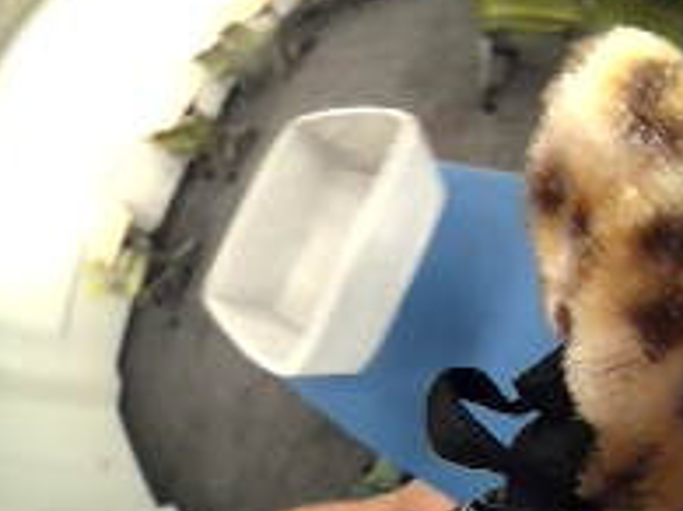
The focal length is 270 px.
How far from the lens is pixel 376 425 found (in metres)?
0.358

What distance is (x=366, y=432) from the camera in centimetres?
36.0

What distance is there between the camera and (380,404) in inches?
14.44

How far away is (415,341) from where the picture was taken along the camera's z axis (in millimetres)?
377

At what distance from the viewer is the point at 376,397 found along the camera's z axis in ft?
1.221

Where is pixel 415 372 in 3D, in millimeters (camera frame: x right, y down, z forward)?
(105, 163, 362)

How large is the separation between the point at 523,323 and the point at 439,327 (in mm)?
114

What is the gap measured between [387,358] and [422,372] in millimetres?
54

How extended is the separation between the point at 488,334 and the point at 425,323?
0.286ft

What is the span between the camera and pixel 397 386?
0.365 metres

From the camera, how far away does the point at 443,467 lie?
302 mm

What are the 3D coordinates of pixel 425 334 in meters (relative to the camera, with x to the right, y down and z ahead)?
(0.119, 0.110, 0.374)

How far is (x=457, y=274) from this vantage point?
38.1 centimetres

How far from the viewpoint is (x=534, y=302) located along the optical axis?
0.324 m

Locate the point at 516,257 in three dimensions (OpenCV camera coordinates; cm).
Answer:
(24.6, 0.5, 35.2)
